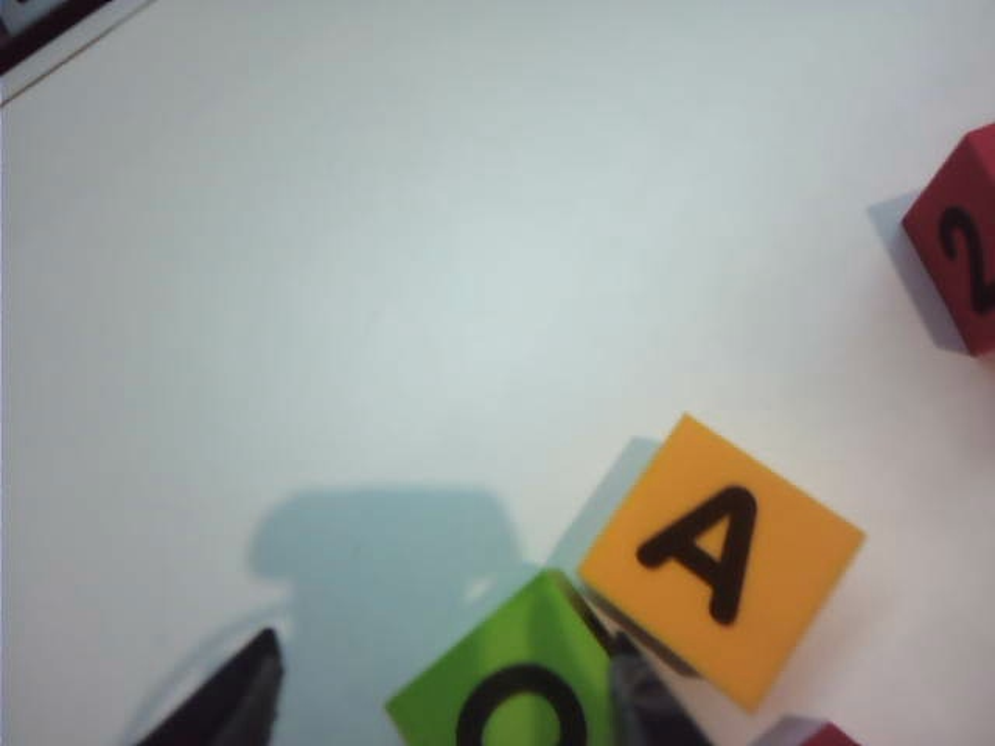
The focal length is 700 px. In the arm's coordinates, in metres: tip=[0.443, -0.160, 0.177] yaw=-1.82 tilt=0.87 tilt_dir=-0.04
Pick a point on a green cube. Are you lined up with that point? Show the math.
Green cube: at (513, 690)
Where the gripper would land, going straight down: (549, 644)
Offset right in the image ≈ -0.009 m
Offset up in the image ≈ -0.010 m
Image right, in the arm's axes = (cos(yaw), sin(yaw)) = (cos(-1.82), sin(-1.82)) = (-0.247, -0.969)
Image up, in the arm's axes = (-sin(yaw), cos(yaw)) = (0.969, -0.247)
Move = offset right × image right + offset up × image up = -0.009 × (-0.247, -0.969) + (-0.010) × (0.969, -0.247) = (-0.007, 0.011) m
Target = tip + move = (0.443, -0.160) + (-0.007, 0.011) = (0.436, -0.149) m
Length of the move = √((-0.007)² + 0.011²) = 0.013 m
Lined up (within 0.02 m)? 0.013 < 0.02, so yes
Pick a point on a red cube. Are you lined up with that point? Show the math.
Red cube: at (963, 240)
Where the gripper would land, going straight down: (549, 644)
Offset right in the image ≈ 0.116 m
Offset up in the image ≈ 0.112 m
Image right, in the arm's axes = (cos(yaw), sin(yaw)) = (cos(-1.82), sin(-1.82)) = (-0.247, -0.969)
Image up, in the arm's axes = (-sin(yaw), cos(yaw)) = (0.969, -0.247)
Move = offset right × image right + offset up × image up = 0.116 × (-0.247, -0.969) + 0.112 × (0.969, -0.247) = (0.080, -0.140) m
Target = tip + move = (0.443, -0.160) + (0.080, -0.140) = (0.523, -0.300) m
Length of the move = √(0.080² + (-0.140)²) = 0.161 m
Lined up (within 0.02 m)? 0.161 ≥ 0.02, so no
